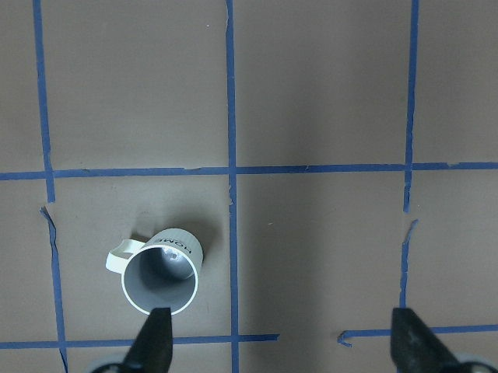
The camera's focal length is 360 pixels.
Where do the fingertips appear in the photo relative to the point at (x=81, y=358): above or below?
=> Above.
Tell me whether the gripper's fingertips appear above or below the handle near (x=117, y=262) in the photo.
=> Below.
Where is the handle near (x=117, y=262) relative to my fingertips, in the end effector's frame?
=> 17.5 centimeters to the left; 6.2 centimeters down; 26.5 centimeters forward.
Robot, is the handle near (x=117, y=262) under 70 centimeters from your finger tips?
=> Yes.
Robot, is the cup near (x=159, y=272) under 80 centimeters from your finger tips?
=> Yes.
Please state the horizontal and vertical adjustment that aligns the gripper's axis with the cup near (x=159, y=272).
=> 14.0 centimeters to the left; 9.6 centimeters down.
